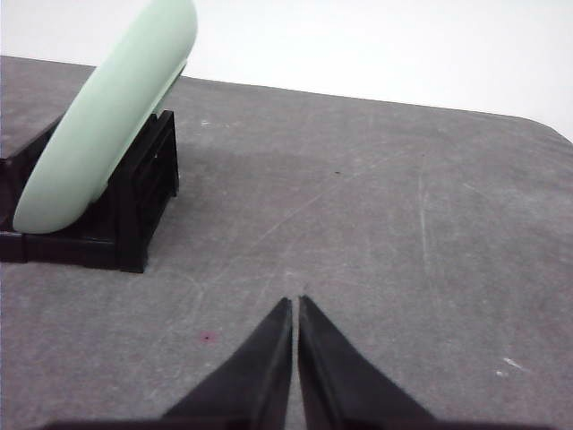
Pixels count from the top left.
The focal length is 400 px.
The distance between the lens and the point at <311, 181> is 17 inches.
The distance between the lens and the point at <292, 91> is 27 inches.
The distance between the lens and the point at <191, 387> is 9 inches.
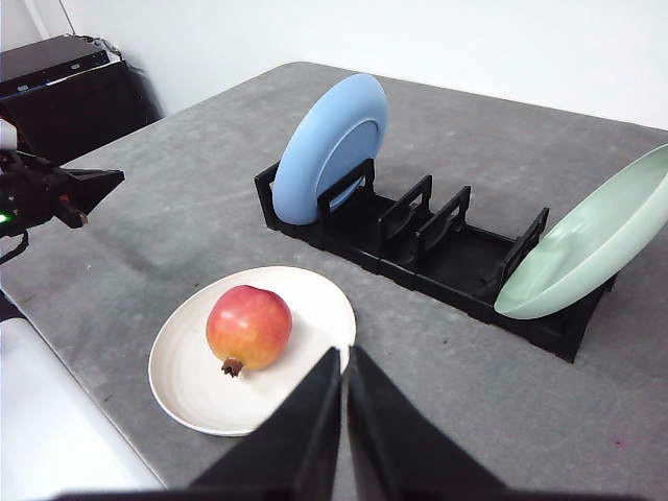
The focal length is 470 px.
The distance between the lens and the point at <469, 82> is 35 inches.
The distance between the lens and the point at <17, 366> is 20 inches.
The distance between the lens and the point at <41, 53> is 67 inches.
